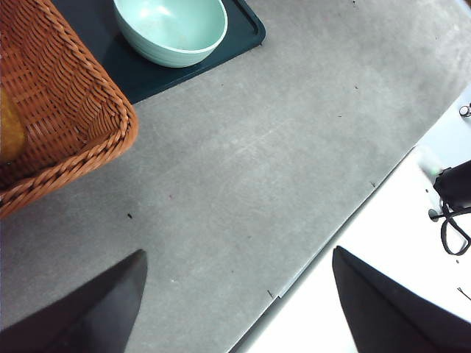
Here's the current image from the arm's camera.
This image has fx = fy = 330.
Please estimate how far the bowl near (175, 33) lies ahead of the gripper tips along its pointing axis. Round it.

Around 34 centimetres forward.

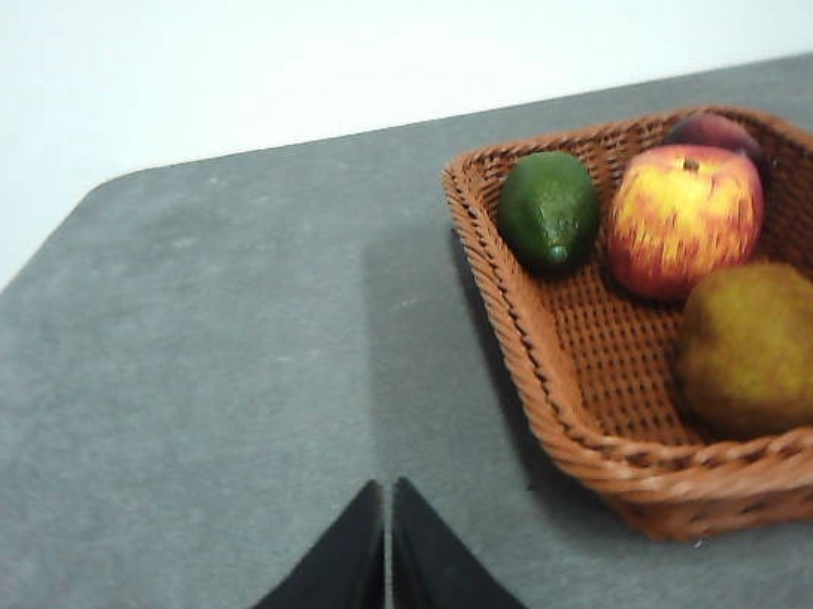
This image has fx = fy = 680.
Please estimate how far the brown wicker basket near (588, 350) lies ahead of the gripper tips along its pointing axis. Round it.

Around 19 centimetres forward.

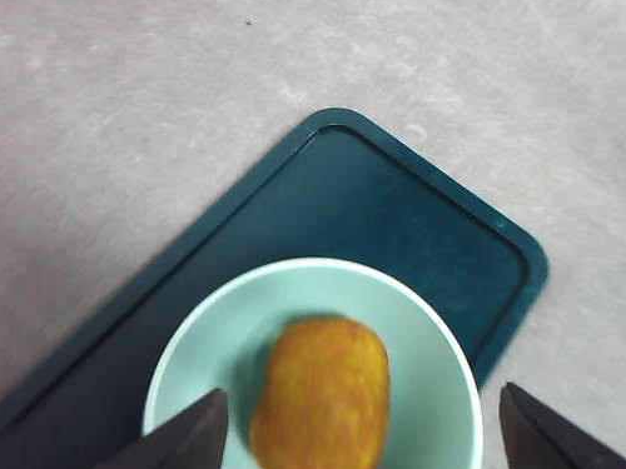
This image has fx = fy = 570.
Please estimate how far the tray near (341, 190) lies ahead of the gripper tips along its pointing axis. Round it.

Around 21 centimetres forward.

